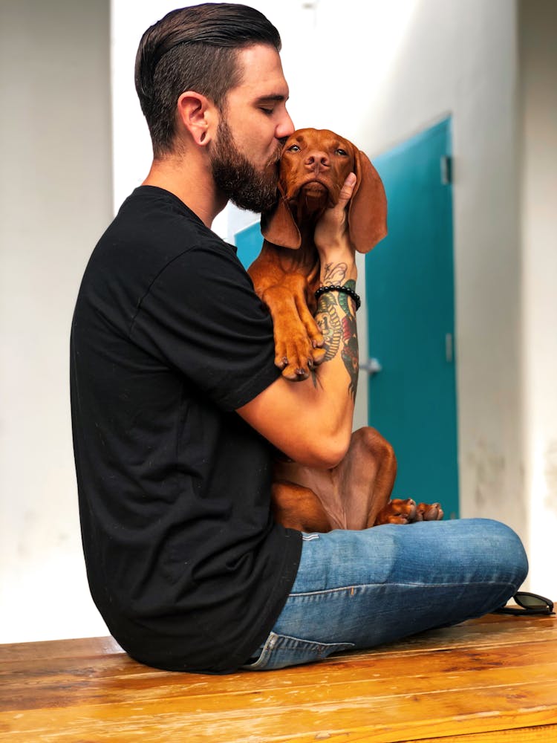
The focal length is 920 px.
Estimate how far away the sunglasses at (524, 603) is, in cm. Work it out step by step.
Opposite edges: (495, 610), (553, 610)
Actual span: about 13.0 cm
Span in the image = 553 - 495 = 58 px
Depth = focal length * actual span / span in the image = 920 * 13.0 / 58 = 206.2 cm
